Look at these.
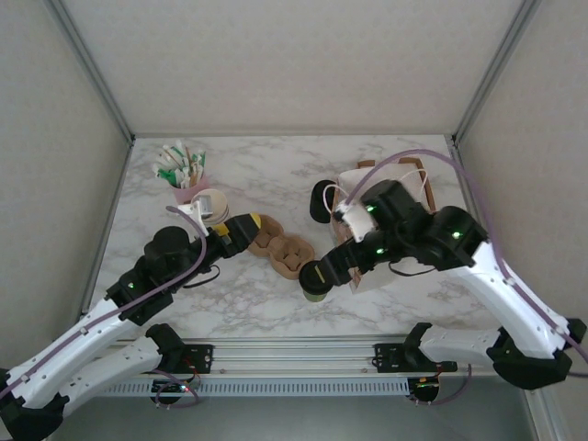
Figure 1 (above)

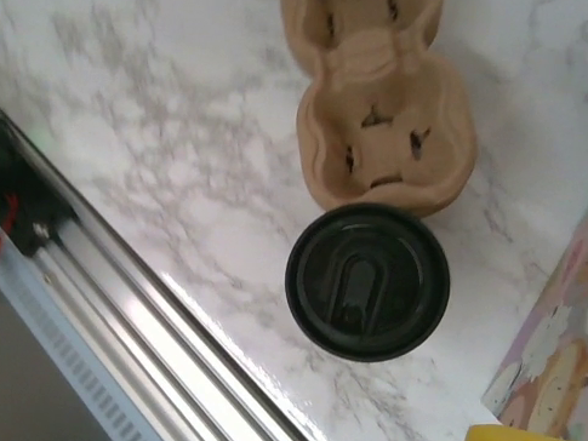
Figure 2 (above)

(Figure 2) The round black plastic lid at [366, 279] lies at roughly 25 cm from the camera.
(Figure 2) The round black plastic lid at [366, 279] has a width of 9 cm.
